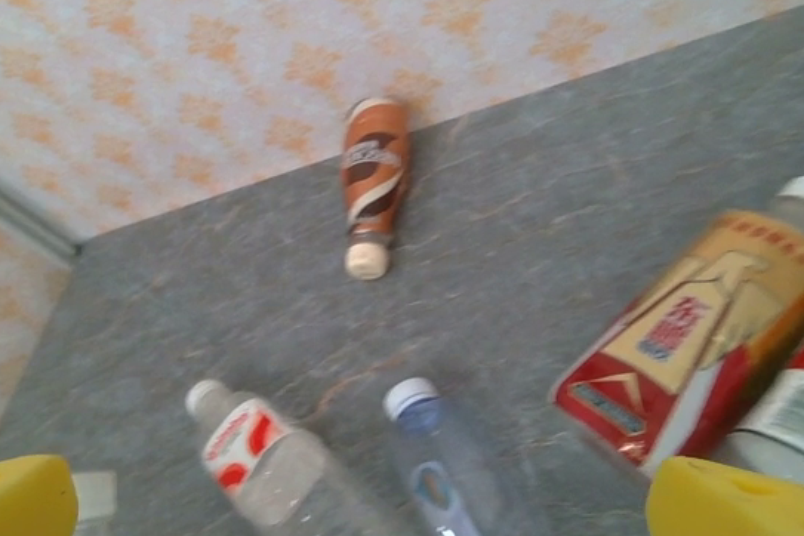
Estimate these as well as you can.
(1) Which way should the red-and-white label at pixel (253, 427) slide to reach the nearer side edge of the photo, right or left?
Solution: left
(2) Turning the picture a quarter turn counterclockwise, is the cap at pixel (410, 390) then below or above the red-and-white label at pixel (253, 427)?
Solution: above
